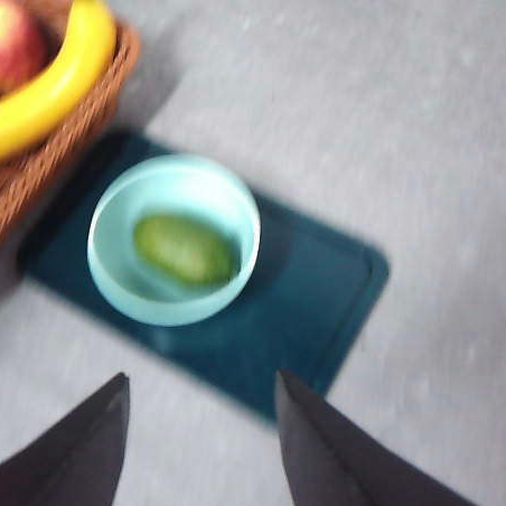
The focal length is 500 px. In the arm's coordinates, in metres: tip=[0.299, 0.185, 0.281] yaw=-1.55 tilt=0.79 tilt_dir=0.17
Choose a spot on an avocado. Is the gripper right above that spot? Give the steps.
Avocado: pixel (183, 250)
Going straight down, the gripper lands at: (250, 451)
Offset right in the image ≈ -0.040 m
Offset up in the image ≈ 0.128 m
Image right, in the arm's axes = (cos(yaw), sin(yaw)) = (cos(-1.55), sin(-1.55)) = (0.021, -1.000)
Image up, in the arm's axes = (-sin(yaw), cos(yaw)) = (1.000, 0.021)
Move = offset right · image right + offset up · image up = -0.040 · (0.021, -1.000) + 0.128 · (1.000, 0.021) = (0.127, 0.043) m
New position = tip + move = (0.299, 0.185) + (0.127, 0.043) = (0.426, 0.228) m
Distance to move = √(0.127² + 0.043²) = 0.134 m
Lined up (within 0.02 m)? 0.134 ≥ 0.02, so no
